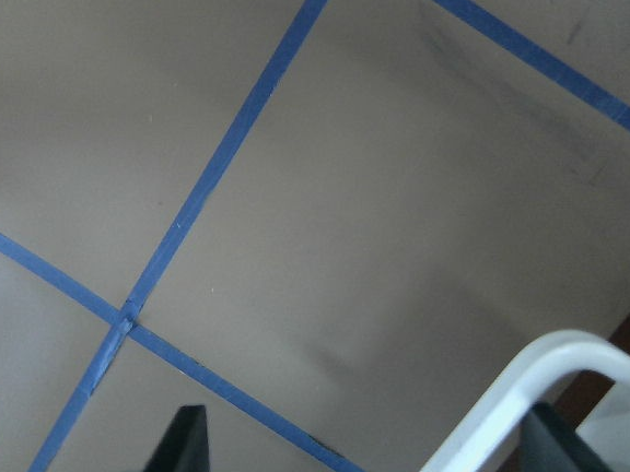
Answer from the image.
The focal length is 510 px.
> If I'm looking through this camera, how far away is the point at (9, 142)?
The point at (9, 142) is at a depth of 28cm.
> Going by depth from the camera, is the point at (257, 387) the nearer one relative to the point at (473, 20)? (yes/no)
no
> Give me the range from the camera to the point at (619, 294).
From where the picture was taken, the point at (619, 294) is about 27cm away.
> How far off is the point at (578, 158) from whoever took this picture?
The point at (578, 158) has a depth from the camera of 26cm.
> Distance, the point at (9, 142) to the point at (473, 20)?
Taking depth into account, the point at (9, 142) and the point at (473, 20) are 26cm apart.
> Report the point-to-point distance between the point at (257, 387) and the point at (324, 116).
The distance from the point at (257, 387) to the point at (324, 116) is 16cm.
